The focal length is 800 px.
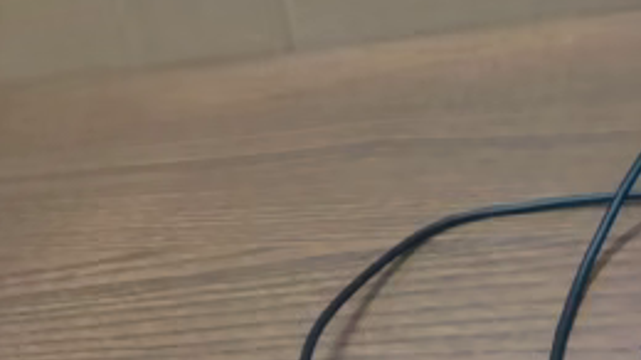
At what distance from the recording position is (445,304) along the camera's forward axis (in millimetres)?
381

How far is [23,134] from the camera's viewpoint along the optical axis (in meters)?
0.629

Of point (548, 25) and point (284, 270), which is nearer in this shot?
point (284, 270)

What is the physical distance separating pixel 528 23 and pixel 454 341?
1.084 feet

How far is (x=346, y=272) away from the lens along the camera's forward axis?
41.2cm

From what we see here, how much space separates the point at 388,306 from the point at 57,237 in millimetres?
218

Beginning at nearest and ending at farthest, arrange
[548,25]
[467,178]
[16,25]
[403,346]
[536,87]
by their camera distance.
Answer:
[403,346] < [467,178] < [536,87] < [548,25] < [16,25]

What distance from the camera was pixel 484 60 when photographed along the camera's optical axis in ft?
1.894

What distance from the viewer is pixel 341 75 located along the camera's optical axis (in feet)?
1.979

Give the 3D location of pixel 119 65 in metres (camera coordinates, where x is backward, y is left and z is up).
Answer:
(-0.682, 0.176, 0.100)

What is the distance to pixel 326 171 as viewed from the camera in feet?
1.629

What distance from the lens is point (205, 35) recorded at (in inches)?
25.80

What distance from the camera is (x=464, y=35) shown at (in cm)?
62.1

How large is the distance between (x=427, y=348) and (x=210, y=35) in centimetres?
37.7

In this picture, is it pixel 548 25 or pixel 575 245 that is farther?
pixel 548 25

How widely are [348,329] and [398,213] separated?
0.089 m

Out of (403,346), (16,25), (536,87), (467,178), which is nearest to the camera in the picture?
(403,346)

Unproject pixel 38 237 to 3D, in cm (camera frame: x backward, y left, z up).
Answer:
(-49.2, 17.6, -3.6)

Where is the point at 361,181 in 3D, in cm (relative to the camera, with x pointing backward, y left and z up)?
(-47.8, -2.3, 0.0)

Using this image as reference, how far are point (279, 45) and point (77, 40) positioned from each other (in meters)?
0.180

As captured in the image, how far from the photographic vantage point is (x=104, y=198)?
0.517 metres

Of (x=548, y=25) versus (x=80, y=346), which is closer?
(x=80, y=346)

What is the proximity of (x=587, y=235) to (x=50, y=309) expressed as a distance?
27.8 centimetres
